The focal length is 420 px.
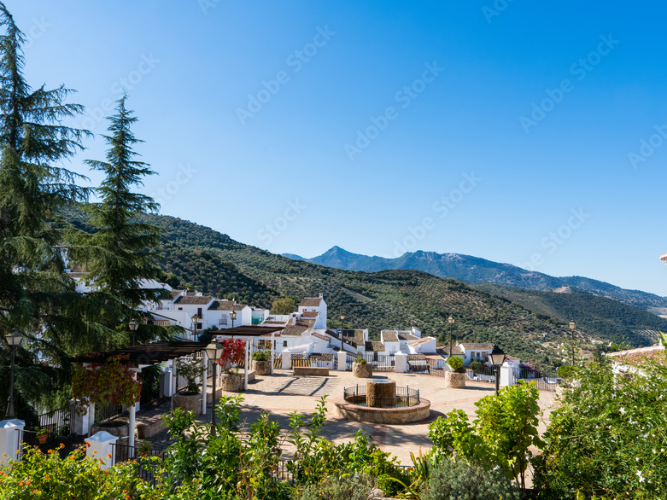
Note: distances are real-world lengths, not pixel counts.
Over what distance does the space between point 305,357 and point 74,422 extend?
44.8 feet

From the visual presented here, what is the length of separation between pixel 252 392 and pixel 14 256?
394 inches

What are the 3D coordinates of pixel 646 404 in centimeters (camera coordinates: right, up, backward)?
(350, -172, -465)

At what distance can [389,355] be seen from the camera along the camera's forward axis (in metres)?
45.3

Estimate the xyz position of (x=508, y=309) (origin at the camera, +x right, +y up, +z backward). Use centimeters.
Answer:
(3328, -1133, -7918)

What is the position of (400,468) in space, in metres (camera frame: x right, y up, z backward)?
(0.98, -3.22, -6.17)

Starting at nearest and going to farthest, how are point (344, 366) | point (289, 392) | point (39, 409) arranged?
point (39, 409) < point (289, 392) < point (344, 366)

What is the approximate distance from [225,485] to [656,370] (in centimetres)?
556

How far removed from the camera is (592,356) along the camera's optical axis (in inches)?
232

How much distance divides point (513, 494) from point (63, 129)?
38.7 ft

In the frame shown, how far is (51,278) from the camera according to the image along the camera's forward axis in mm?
9825

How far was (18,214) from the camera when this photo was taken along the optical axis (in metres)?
9.45

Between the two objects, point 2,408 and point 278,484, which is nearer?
point 278,484

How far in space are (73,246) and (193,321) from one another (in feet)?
76.3

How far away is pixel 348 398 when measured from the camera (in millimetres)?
14512

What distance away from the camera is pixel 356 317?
69712mm

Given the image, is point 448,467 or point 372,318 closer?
point 448,467

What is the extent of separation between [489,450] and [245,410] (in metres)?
9.71

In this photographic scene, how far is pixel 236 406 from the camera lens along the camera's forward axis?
5.57 m

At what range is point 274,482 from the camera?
5682 millimetres

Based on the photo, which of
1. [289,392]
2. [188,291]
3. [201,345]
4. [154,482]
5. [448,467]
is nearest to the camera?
[448,467]

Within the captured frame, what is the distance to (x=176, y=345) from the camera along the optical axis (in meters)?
11.9

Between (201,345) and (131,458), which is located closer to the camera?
(131,458)
